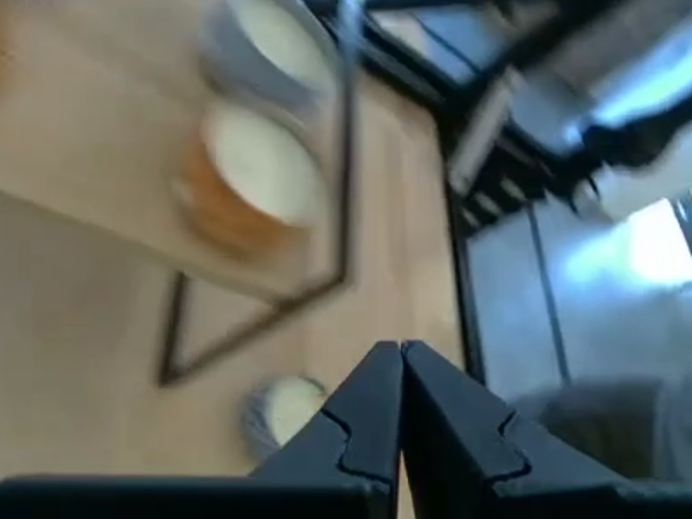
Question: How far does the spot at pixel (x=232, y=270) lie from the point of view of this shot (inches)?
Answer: 9.3

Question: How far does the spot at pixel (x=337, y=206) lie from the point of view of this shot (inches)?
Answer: 9.8

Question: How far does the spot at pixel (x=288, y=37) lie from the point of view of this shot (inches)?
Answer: 10.9

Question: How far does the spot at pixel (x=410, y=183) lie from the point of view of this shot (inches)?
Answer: 24.8

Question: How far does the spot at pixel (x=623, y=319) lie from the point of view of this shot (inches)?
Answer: 113.9

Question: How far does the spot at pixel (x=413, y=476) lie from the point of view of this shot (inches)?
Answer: 3.5

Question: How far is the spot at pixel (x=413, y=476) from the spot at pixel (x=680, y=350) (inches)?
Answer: 144.5

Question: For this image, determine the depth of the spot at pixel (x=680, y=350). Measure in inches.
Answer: 125.7

